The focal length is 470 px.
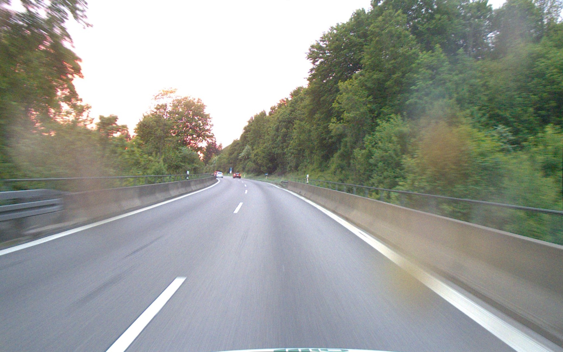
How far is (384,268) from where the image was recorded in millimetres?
7838

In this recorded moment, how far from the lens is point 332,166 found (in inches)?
2237

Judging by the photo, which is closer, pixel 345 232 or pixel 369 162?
pixel 345 232

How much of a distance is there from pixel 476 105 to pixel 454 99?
6.31 m

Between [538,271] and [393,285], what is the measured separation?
2.00 m

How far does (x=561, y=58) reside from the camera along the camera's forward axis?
4222cm

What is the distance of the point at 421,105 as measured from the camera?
40.7 metres

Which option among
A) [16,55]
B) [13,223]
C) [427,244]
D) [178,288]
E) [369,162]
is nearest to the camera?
[178,288]

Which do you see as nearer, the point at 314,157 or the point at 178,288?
the point at 178,288

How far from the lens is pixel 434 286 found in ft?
21.7

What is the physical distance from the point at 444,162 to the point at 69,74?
18.5 meters

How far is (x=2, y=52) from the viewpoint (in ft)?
52.5

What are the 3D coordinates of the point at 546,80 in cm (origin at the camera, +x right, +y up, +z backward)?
(2258, 763, -4110)

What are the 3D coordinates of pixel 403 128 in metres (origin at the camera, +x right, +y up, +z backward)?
(8.98, 3.29, -36.29)

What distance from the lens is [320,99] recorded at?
6360 cm

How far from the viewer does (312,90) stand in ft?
205

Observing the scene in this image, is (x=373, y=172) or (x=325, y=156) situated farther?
(x=325, y=156)

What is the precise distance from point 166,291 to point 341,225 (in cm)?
888

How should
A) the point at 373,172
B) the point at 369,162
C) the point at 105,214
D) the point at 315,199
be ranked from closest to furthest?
the point at 105,214 < the point at 315,199 < the point at 373,172 < the point at 369,162

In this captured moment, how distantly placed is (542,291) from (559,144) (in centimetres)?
2623

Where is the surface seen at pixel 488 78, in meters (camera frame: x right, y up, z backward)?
(21.20, 9.45, -49.63)

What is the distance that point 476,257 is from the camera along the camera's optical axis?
22.4ft

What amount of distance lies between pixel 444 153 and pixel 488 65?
32181 mm
